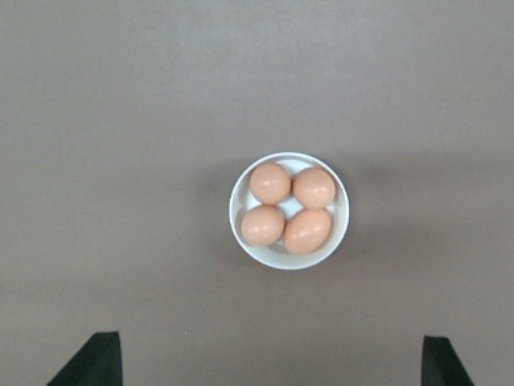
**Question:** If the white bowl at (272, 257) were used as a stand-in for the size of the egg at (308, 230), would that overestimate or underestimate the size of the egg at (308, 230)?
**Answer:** overestimate

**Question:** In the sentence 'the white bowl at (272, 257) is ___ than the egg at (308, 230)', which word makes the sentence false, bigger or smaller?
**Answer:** smaller

